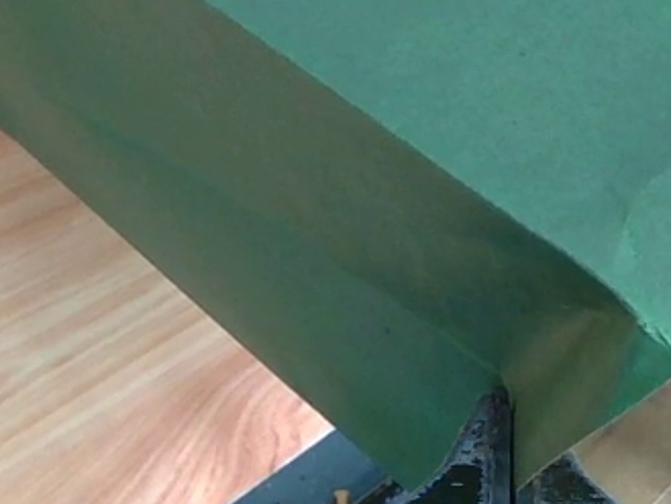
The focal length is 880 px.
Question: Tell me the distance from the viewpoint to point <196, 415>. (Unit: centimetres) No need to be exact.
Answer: 33 cm.

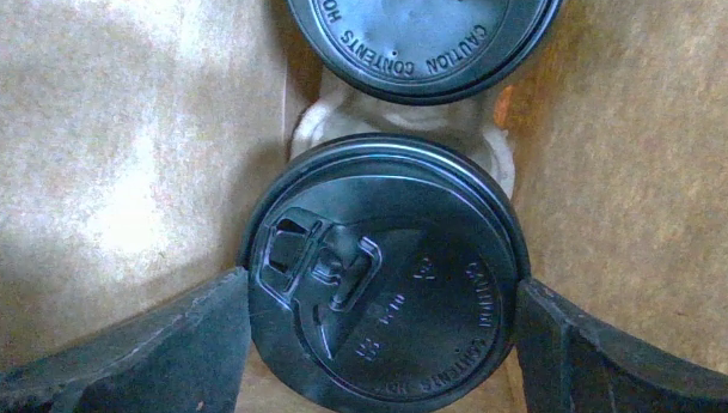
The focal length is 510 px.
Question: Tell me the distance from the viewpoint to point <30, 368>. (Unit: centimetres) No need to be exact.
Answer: 8 cm.

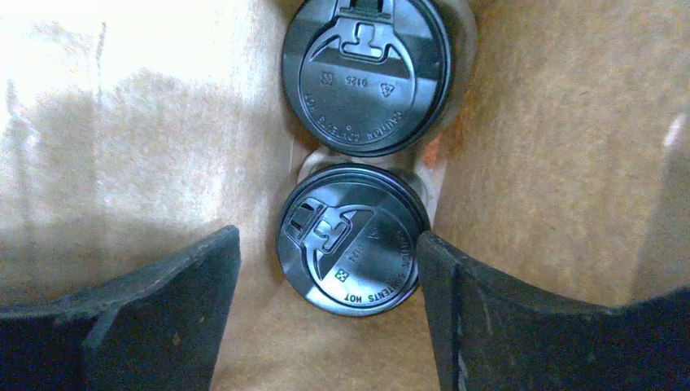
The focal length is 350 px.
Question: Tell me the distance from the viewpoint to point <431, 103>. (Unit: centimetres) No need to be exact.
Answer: 14 cm.

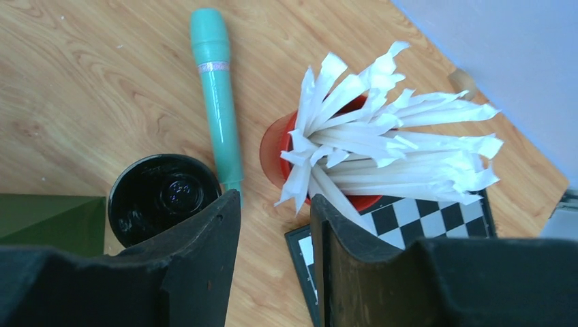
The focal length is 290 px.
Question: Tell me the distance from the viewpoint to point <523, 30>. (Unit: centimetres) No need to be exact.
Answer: 35 cm.

